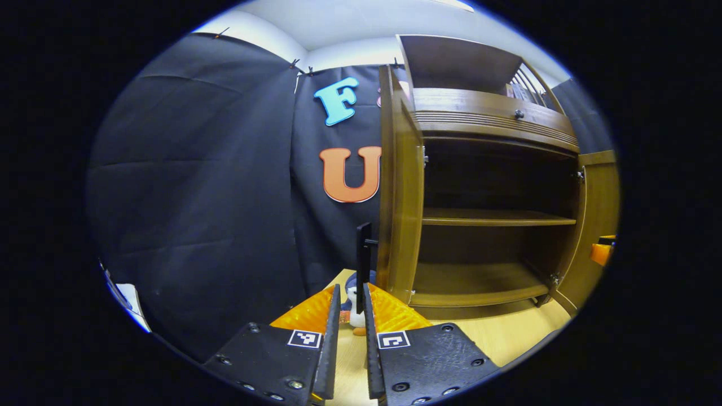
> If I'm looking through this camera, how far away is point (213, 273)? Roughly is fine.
Looks like 18 inches.
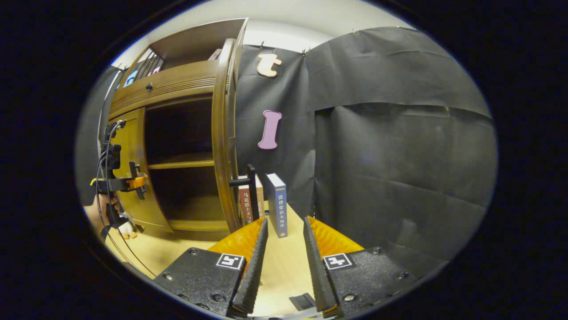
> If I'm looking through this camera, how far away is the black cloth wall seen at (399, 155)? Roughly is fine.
Looks like 19 inches.
